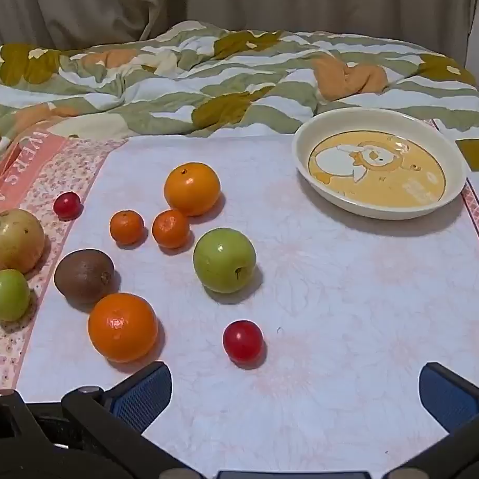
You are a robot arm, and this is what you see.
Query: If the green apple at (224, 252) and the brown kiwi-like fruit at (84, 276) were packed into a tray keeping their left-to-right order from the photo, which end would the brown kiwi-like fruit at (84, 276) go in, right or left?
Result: left
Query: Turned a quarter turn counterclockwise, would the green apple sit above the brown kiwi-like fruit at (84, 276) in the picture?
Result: yes
